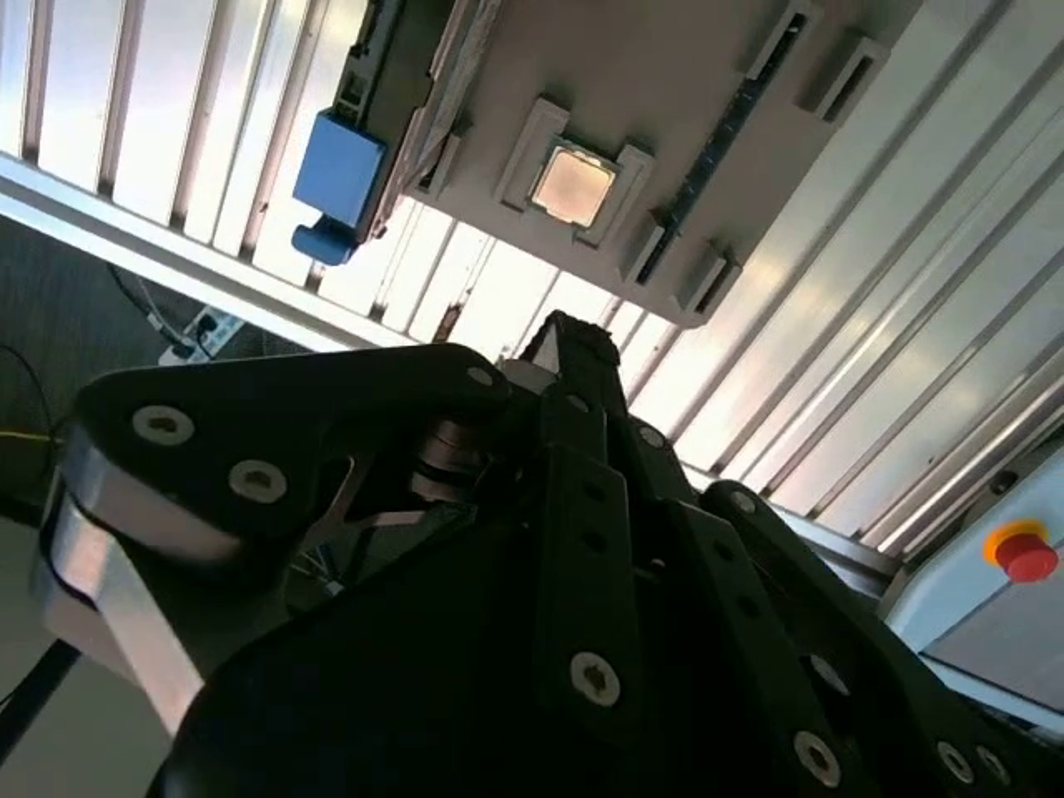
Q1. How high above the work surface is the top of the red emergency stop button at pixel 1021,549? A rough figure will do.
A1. 61 millimetres.

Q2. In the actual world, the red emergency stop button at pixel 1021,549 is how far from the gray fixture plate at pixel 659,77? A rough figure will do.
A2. 345 millimetres.

